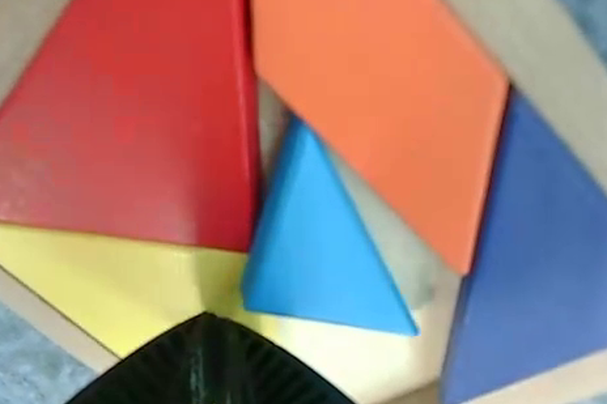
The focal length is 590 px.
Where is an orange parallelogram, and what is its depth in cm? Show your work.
Position in the image: (374, 77)
Edges: (314, 129), (446, 8)
Size in the image = √((446 − 314)² + (129 − 8)²) = 179 px
Real size ≈ 2.5 cm
Distance = focal length × real size ÷ size in the image = 590 × 2.5 ÷ 179 = 8.2 cm
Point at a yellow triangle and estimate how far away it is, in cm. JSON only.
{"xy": [121, 298], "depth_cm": 12.4}
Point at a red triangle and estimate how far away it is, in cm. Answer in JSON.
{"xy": [139, 115], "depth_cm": 9.7}
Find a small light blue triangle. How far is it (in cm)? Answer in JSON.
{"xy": [317, 241], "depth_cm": 10.3}
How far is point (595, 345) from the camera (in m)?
0.103
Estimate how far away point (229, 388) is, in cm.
11.0
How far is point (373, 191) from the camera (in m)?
0.102
